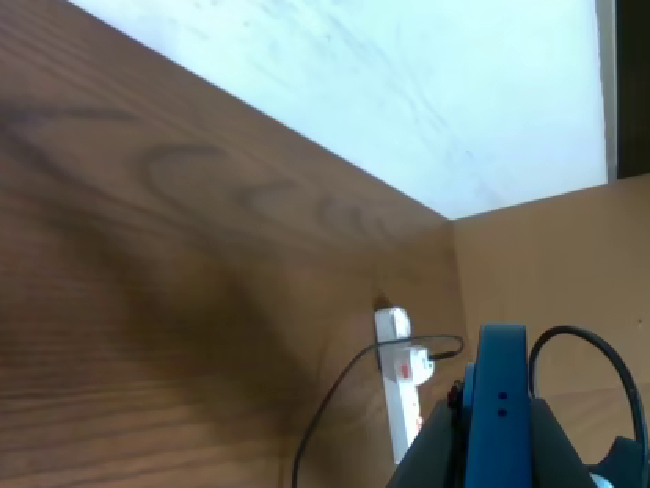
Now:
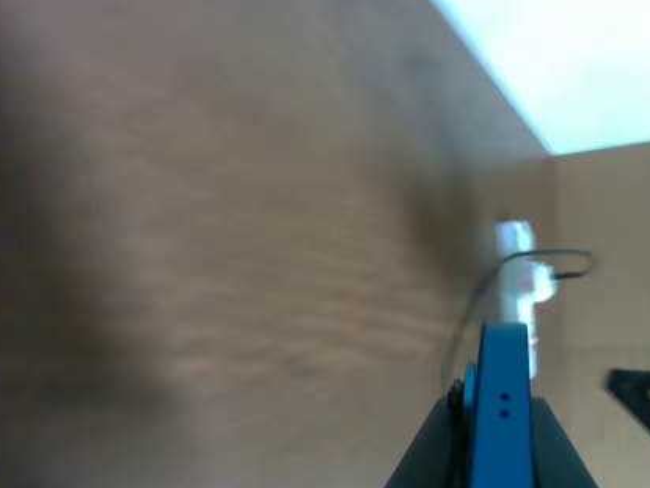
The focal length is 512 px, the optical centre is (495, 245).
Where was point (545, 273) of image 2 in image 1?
[422, 356]
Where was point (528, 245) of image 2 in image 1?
[404, 330]
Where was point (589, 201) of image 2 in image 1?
[489, 260]
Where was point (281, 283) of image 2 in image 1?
[68, 460]
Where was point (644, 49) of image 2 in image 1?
[498, 133]
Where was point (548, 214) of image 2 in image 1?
[447, 282]
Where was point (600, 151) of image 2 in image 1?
[495, 211]
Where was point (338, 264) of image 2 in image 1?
[149, 417]
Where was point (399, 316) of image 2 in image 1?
[237, 443]
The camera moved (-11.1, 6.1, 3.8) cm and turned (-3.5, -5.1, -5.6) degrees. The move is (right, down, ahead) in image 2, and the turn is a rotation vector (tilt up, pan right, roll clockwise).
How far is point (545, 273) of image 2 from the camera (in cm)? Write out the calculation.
Same point in image 1: (422, 356)
Lens distortion: small
Without the rotation = (422, 356) rotated by (3.5, 5.1, 5.6) degrees = (460, 318)
Parallax in x = 460 - 545 = -85 px
Pixels from centre = 460 - 495 = -35 px
Depth = (focal length * move right - pixels from centre * move ahead) / parallax = (512 * (-11.1) - (-35) * 3.8) / (-85) = (-5683.2 - (-133)) / (-85) = -5550.2 / (-85) = 65.3 cm
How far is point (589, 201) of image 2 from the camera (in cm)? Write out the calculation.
Same point in image 1: (489, 260)
Lens distortion: small
Without the rotation = (489, 260) rotated by (3.5, 5.1, 5.6) degrees = (535, 230)
Parallax in x = 535 - 589 = -54 px
Pixels from centre = 535 - 495 = 40 px
Depth = (focal length * move right - pixels from centre * move ahead) / parallax = (512 * (-11.1) - 40 * 3.8) / (-54) = (-5683.2 - 152) / (-54) = -5835.2 / (-54) = 108.1 cm
